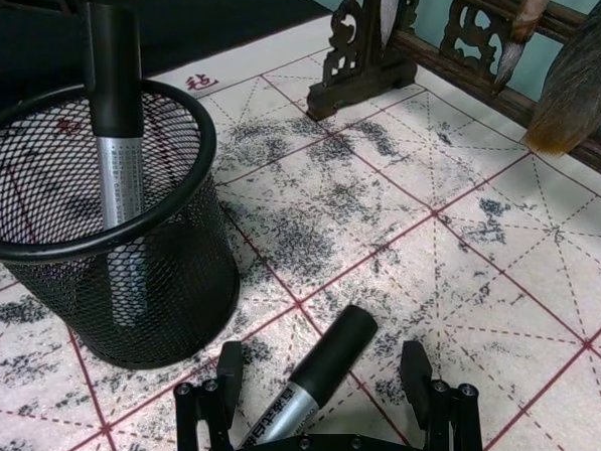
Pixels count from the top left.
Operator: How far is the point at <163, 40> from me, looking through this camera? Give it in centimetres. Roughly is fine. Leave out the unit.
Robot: 38
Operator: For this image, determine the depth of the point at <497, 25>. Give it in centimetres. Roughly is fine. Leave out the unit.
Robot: 20
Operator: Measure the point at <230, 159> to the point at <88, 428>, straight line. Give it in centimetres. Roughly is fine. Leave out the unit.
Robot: 17
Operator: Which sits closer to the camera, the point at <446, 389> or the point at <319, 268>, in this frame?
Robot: point at <446, 389>
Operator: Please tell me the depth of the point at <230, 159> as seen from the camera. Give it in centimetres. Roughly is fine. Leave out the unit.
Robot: 27
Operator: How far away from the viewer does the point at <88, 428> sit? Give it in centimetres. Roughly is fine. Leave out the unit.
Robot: 16
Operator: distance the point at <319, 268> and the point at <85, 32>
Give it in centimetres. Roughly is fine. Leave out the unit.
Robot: 14
